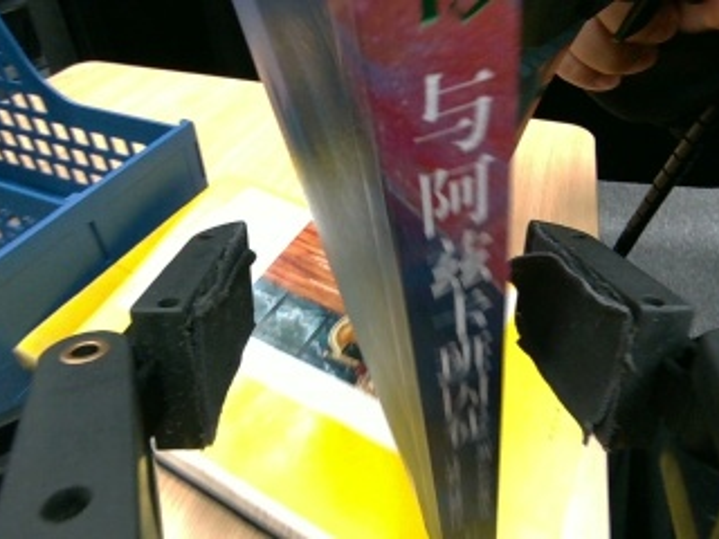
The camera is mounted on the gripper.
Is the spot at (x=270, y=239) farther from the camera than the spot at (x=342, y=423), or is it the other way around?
spot at (x=270, y=239)
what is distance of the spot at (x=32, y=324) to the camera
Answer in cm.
21.2
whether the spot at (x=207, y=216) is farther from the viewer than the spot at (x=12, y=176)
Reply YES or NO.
NO
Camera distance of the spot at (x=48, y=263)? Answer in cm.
21.1
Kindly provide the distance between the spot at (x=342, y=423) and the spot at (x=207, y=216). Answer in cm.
14.6
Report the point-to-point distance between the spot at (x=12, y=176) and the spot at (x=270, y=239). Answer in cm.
26.4
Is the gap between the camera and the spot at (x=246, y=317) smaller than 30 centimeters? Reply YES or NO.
YES
